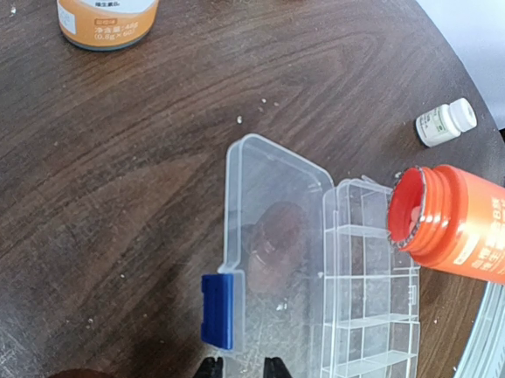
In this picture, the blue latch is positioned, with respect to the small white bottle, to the left.
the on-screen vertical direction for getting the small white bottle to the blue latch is down
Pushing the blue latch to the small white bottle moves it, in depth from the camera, farther
